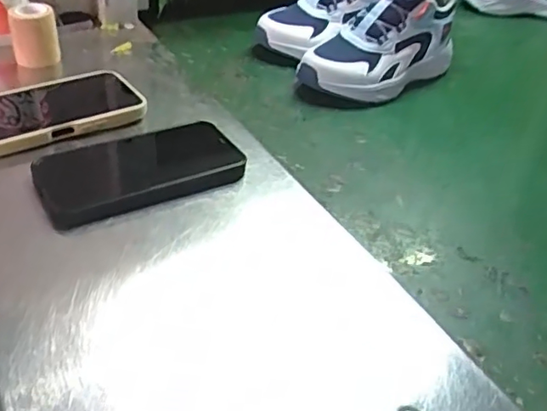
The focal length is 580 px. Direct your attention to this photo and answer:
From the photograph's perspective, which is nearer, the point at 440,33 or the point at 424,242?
the point at 424,242

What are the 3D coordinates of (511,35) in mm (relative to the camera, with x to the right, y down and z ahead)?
(383, -275, 949)

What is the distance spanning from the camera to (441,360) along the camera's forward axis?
329 millimetres

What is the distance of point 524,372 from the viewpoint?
1.195 ft

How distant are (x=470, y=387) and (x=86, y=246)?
24.5 cm

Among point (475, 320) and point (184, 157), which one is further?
point (184, 157)

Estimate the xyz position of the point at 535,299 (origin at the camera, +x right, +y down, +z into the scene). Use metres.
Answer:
(0.183, 0.066, 0.418)

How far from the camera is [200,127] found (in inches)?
18.86

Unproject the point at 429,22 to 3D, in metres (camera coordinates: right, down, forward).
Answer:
(0.178, -0.209, 0.668)

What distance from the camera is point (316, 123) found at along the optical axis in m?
0.58

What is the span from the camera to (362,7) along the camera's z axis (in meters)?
0.69

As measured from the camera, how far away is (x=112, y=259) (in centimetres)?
36.4

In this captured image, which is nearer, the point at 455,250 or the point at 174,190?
the point at 174,190

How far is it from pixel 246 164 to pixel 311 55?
21.8 cm

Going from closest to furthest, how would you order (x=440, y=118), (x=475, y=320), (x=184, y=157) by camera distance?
1. (x=475, y=320)
2. (x=184, y=157)
3. (x=440, y=118)

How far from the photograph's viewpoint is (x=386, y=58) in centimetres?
64.3

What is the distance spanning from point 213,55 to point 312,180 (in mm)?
282

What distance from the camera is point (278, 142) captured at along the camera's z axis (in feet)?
1.80

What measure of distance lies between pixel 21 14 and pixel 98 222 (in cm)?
26.6

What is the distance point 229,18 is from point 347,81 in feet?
0.75

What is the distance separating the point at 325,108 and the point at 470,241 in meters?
0.23

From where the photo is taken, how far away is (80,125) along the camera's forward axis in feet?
1.51

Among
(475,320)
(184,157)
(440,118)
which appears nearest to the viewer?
(475,320)
